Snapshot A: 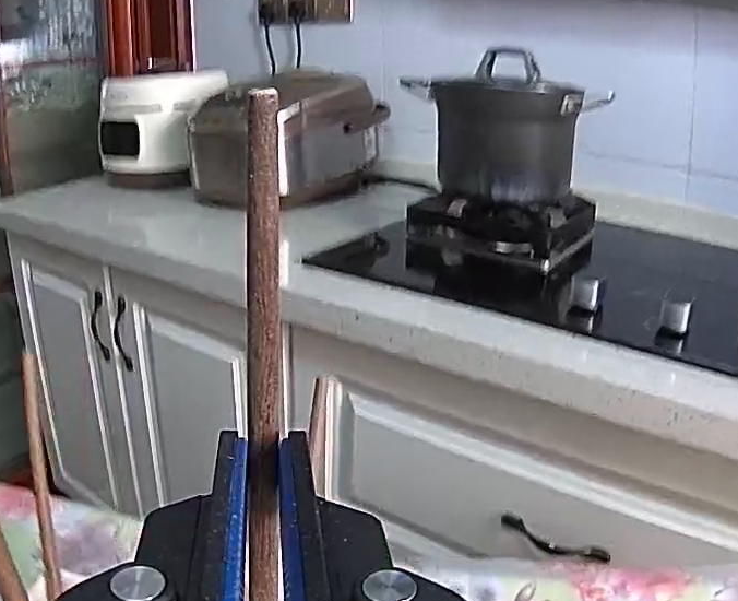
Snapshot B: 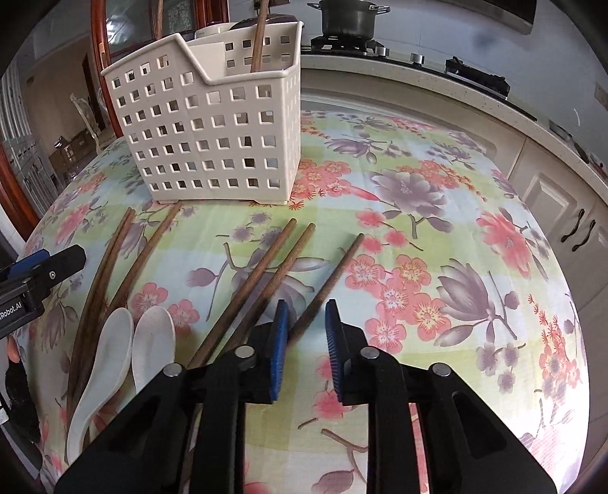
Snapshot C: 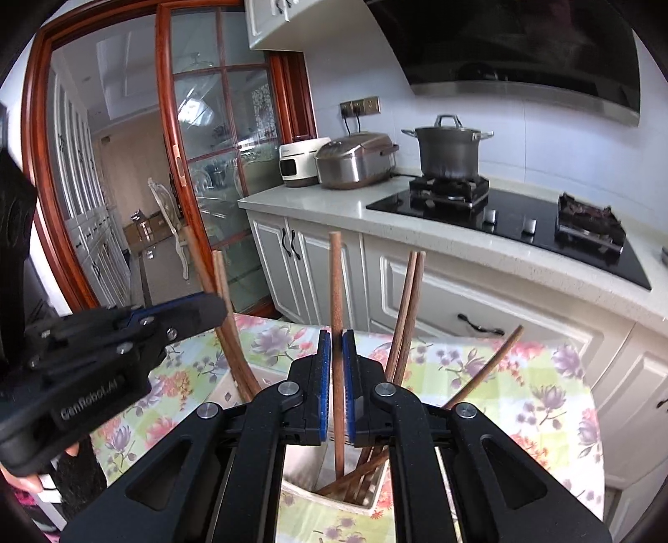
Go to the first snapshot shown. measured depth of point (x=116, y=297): 1021 mm.
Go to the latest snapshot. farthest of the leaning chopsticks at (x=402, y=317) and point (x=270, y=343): Point (x=270, y=343).
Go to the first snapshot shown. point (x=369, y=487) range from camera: 817 mm.
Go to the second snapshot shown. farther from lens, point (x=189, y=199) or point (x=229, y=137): Point (x=189, y=199).
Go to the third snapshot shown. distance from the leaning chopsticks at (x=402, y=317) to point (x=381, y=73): 1248 mm.
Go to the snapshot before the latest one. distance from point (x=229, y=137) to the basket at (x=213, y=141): 13 mm.
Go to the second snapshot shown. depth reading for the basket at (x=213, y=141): 145 mm.
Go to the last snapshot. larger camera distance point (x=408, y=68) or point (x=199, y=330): Point (x=408, y=68).
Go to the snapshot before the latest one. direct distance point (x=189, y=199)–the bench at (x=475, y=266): 259 mm.
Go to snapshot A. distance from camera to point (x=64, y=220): 1079 mm.
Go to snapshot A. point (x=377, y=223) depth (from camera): 1017 mm.
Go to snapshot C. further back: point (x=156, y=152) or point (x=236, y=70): Point (x=156, y=152).
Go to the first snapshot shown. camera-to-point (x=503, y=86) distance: 790 mm.
